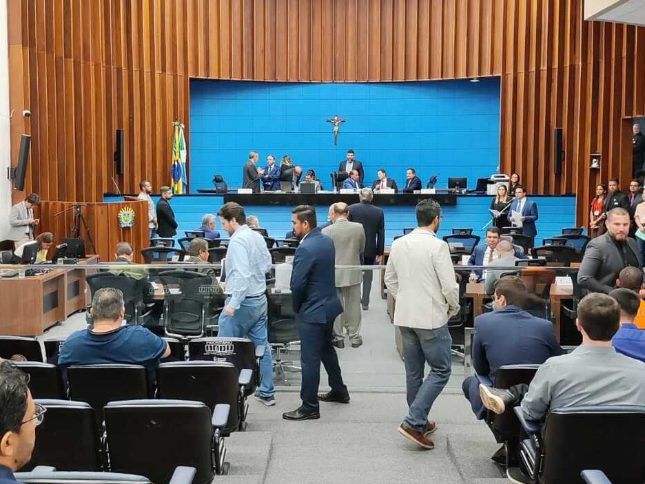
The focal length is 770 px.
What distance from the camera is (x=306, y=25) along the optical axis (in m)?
17.4

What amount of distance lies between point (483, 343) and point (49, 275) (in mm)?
4040

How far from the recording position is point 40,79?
1220cm

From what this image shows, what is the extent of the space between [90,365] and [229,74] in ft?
46.2

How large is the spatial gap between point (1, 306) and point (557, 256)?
5.24 meters

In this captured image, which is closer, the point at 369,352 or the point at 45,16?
the point at 369,352

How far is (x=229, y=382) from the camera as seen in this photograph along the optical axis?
12.8ft

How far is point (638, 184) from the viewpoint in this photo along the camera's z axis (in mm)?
11476

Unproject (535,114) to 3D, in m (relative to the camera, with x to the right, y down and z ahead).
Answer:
(4.50, -2.69, 16.17)

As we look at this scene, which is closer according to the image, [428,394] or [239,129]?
[428,394]

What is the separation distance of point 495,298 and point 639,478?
1494 mm

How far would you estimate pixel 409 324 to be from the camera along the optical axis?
460cm

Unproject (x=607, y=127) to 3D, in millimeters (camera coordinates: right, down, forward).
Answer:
(5357, -2166, 14420)

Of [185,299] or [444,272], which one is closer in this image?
[444,272]

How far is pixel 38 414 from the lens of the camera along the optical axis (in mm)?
2016

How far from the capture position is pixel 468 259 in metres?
8.39

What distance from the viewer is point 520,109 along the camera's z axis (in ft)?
53.6

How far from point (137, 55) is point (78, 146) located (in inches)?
111

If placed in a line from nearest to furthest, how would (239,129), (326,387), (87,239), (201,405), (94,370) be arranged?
1. (201,405)
2. (94,370)
3. (326,387)
4. (87,239)
5. (239,129)

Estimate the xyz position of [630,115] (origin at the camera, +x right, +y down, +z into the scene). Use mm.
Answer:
(5482, -2261, 13656)

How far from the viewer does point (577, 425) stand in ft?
10.1

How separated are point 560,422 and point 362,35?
1538cm

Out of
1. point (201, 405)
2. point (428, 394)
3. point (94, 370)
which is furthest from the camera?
point (428, 394)
